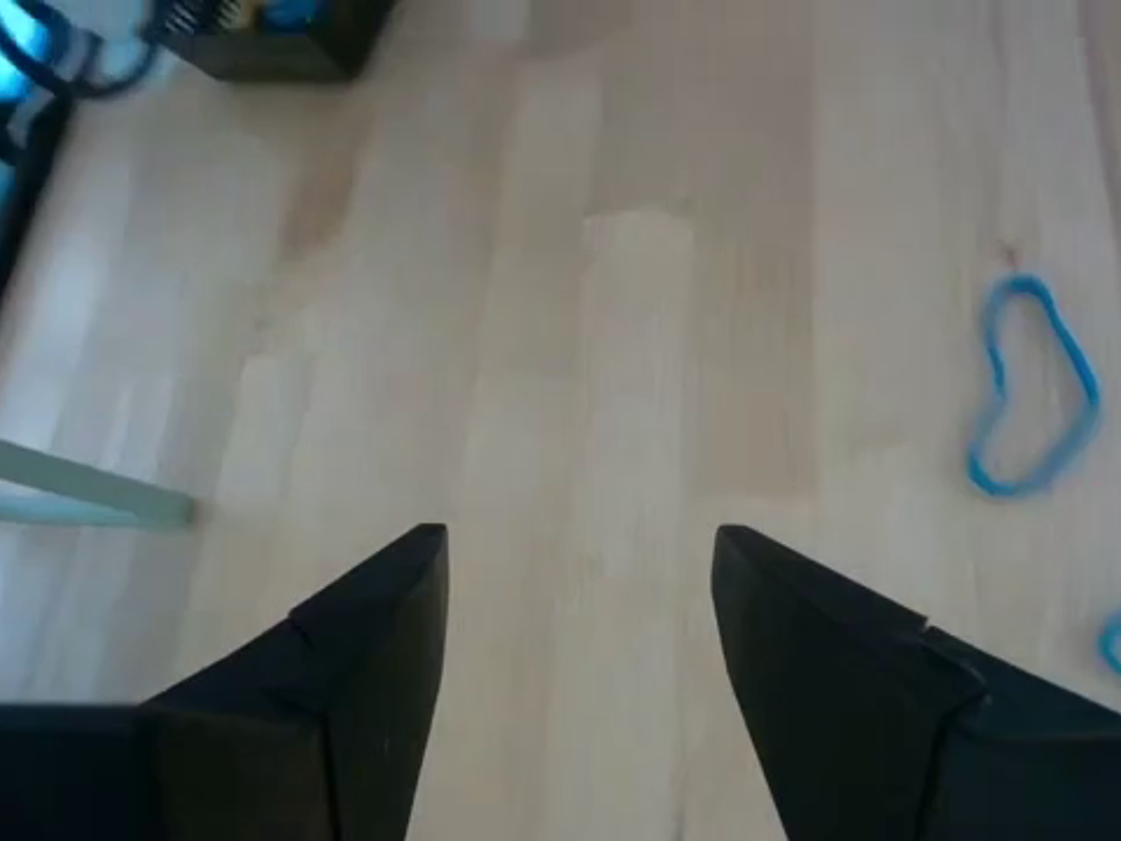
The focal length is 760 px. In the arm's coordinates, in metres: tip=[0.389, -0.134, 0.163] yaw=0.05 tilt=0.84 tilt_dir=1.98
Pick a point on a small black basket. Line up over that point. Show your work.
Small black basket: at (239, 50)
Going straight down, the gripper lands at: (731, 677)
Error right in the image ~ -0.234 m
Error up in the image ~ 0.359 m
Image right, in the arm's axes = (cos(yaw), sin(yaw)) = (cos(0.05), sin(0.05)) = (0.999, 0.050)
Image up, in the arm's axes = (-sin(yaw), cos(yaw)) = (-0.050, 0.999)
Move = error right * image right + error up * image up = -0.234 * (0.999, 0.050) + 0.359 * (-0.050, 0.999) = (-0.252, 0.347) m
New position = tip + move = (0.389, -0.134) + (-0.252, 0.347) = (0.137, 0.213) m
Length of the move = sqrt((-0.252)**2 + 0.347**2) = 0.429 m
Lined up before the move (within 0.02 m)? 0.429 >= 0.02, so no
